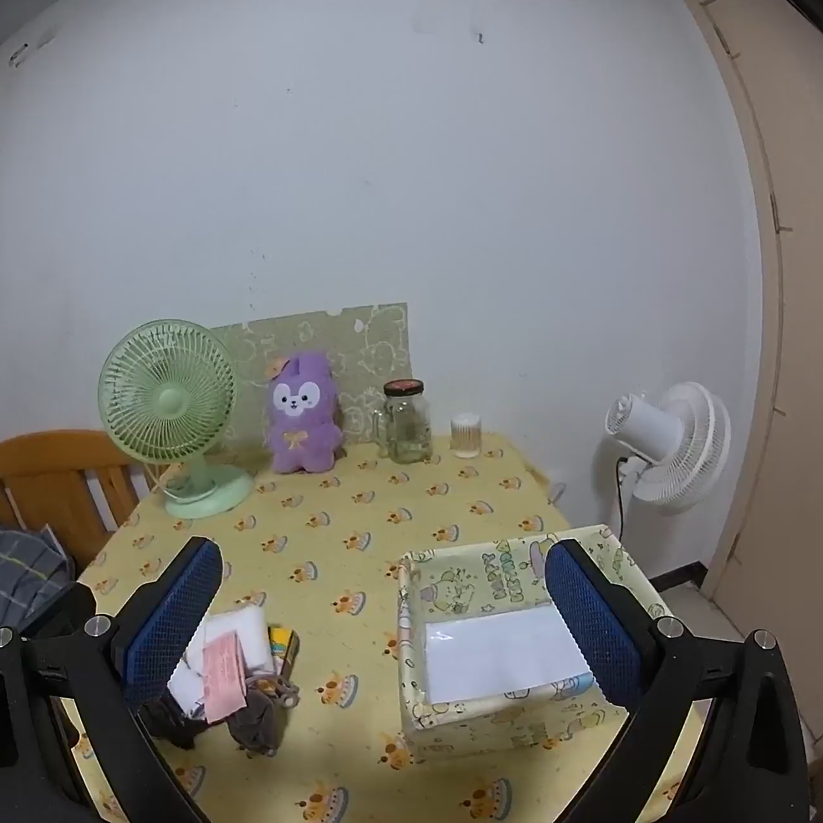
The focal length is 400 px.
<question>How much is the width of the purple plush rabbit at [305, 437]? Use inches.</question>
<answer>4.8 in</answer>
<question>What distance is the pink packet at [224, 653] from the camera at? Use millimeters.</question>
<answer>272 mm</answer>
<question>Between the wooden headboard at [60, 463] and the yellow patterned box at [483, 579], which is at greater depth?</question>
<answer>The wooden headboard</answer>
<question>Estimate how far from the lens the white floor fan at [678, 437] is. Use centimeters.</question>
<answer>61.8 cm</answer>
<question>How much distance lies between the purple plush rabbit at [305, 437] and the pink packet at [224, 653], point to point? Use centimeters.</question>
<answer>45.1 cm</answer>
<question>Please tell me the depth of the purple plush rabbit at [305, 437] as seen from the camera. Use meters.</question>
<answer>0.688 m</answer>
